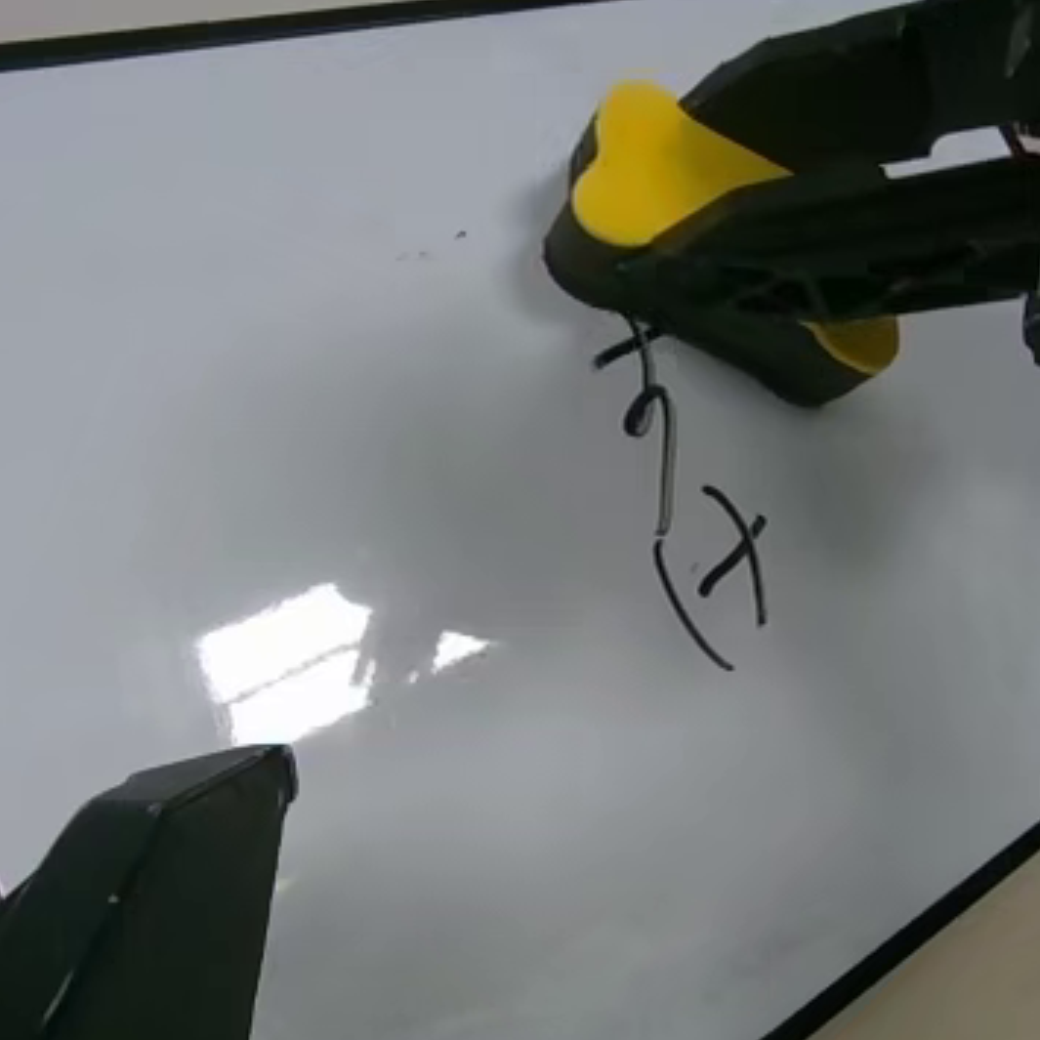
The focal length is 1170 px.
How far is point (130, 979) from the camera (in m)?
0.069
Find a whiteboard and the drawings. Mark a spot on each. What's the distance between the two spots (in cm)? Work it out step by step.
Whiteboard: pixel (232, 417), depth ≈ 16.8 cm
Drawings: pixel (742, 543), depth ≈ 20.3 cm
Difference across the image ≈ 8.0 cm
Depth difference = 20.3 - 16.8 = 3.5 cm
Straight-line distance = √(difference across the image² + depth difference²) = √(8.0² + 3.5²) = 8.7 cm
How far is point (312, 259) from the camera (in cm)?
18.0
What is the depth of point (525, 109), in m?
0.206
